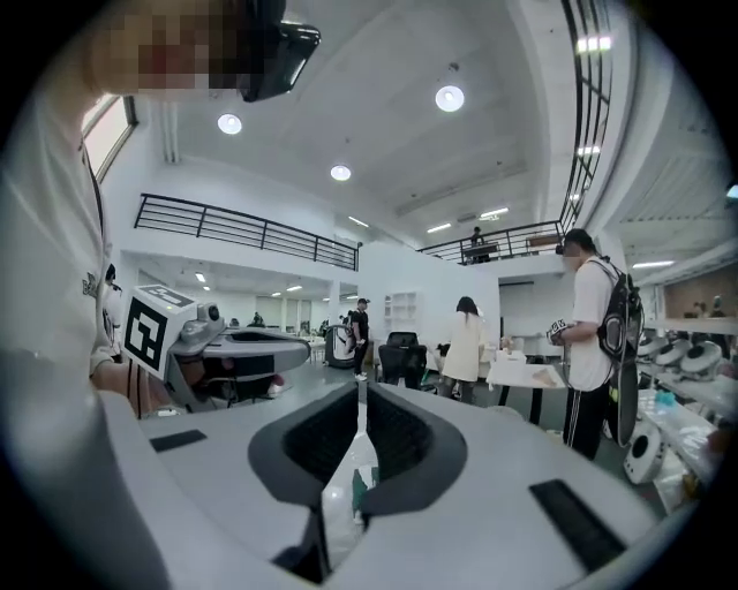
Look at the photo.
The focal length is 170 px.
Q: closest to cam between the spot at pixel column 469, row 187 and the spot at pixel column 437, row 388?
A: the spot at pixel column 437, row 388
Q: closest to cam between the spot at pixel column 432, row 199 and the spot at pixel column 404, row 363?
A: the spot at pixel column 404, row 363
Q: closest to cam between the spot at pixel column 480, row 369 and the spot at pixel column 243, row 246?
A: the spot at pixel column 480, row 369
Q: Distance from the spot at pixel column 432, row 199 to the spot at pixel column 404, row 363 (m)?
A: Roughly 6.27 meters in a straight line.
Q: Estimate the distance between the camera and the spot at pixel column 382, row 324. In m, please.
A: The depth is 4.51 meters.
